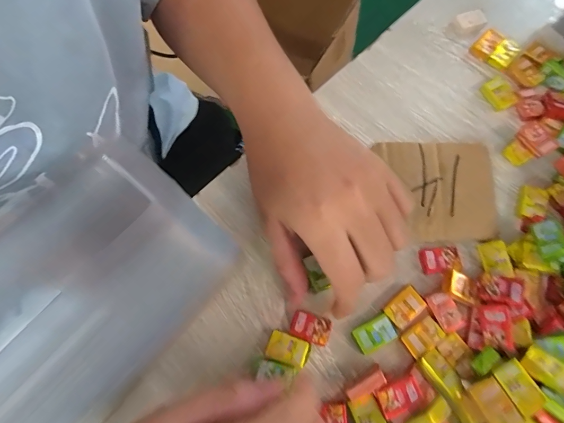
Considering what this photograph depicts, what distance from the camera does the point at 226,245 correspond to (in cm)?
26.0

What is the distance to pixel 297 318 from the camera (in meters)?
0.234

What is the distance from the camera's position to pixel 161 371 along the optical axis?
233 millimetres

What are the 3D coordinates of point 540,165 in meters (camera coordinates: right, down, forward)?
(0.204, -0.037, 0.261)

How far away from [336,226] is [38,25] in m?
0.203

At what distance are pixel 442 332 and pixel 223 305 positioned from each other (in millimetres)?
148

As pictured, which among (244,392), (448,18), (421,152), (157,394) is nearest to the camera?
(244,392)

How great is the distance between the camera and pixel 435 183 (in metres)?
0.255

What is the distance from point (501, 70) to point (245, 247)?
10.42 inches

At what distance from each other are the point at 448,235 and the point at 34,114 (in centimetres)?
29.3

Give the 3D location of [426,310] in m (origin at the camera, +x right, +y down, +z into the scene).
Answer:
(0.098, 0.067, 0.232)

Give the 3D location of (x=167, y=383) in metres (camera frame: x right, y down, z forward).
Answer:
(-0.073, 0.111, 0.232)

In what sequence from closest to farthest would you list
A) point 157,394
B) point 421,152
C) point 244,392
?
point 244,392, point 157,394, point 421,152

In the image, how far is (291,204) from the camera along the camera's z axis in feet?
0.661

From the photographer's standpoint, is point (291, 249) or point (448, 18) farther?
point (448, 18)

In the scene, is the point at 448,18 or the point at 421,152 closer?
the point at 421,152

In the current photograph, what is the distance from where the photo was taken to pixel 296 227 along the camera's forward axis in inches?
8.01

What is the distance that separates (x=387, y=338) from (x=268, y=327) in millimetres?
79

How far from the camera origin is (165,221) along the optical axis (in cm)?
26.4

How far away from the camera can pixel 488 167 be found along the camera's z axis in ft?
0.853

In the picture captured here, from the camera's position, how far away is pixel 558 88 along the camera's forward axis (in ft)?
0.900

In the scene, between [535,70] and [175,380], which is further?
[535,70]

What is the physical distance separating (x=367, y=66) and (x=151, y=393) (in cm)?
30.1
